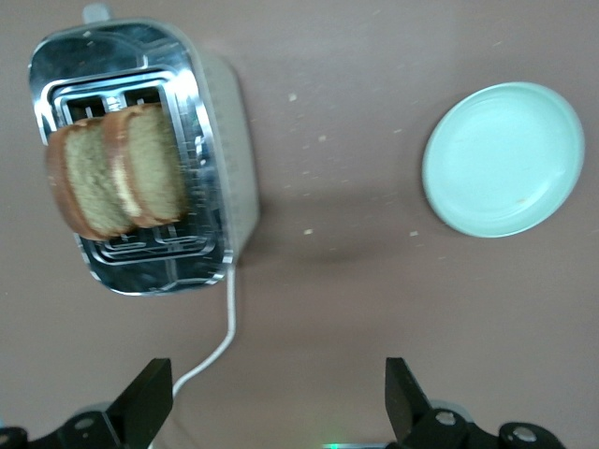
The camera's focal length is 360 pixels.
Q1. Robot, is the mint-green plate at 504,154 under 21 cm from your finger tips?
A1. No

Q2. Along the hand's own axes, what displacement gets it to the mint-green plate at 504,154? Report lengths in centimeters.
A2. Right 27.7 cm, then up 13.2 cm, then forward 32.6 cm

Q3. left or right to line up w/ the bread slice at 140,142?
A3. Left

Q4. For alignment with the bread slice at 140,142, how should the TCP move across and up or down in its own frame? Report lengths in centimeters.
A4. Left 12.2 cm, then up 12.0 cm

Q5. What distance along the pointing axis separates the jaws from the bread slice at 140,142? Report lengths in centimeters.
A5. 14.2 cm

